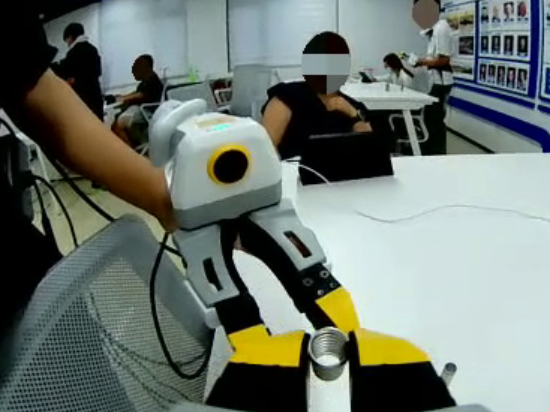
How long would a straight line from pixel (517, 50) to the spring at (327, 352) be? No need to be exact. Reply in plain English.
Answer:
approx 3.4 metres
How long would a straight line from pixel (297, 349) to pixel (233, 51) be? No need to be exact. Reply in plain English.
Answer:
approx 4.8 metres
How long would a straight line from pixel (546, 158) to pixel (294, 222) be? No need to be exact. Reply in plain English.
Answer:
approx 1.0 metres
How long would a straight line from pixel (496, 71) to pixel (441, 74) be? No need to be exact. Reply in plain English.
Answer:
approx 1.1 metres
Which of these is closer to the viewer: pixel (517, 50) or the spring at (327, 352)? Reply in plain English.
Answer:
The spring at (327, 352) is in front.
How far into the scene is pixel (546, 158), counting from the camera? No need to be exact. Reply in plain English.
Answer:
Around 0.8 metres.
